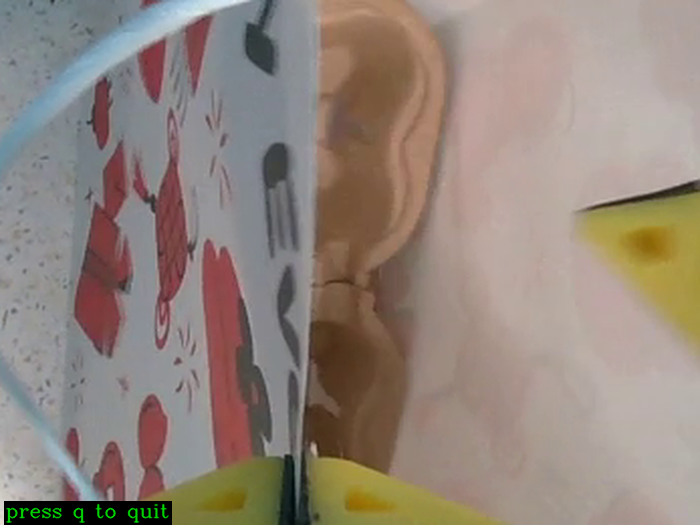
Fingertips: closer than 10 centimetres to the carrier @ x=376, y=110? no
